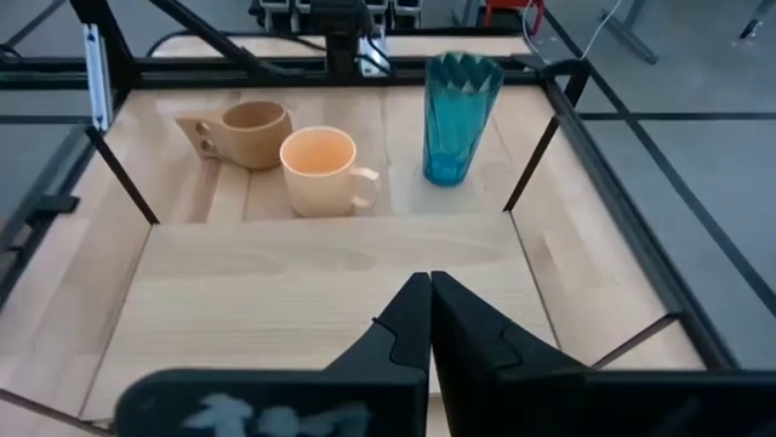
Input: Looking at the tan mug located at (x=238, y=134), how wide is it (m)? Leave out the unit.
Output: 0.081
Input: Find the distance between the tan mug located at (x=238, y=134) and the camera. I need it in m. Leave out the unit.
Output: 0.496
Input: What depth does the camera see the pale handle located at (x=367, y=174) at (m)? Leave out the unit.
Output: 0.443
